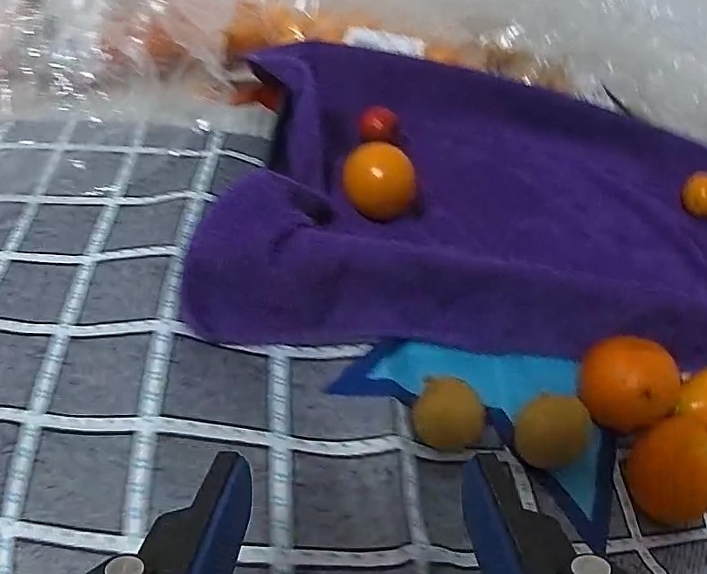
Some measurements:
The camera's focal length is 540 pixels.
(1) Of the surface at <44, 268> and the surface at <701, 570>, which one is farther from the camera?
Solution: The surface at <44, 268>, I'd say.
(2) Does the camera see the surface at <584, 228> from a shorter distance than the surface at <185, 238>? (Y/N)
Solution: N
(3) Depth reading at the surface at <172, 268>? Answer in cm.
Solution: 20 cm or so.
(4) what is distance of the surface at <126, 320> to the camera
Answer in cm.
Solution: 19 cm or so.
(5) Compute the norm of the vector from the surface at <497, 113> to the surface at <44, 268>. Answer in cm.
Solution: roughly 29 cm
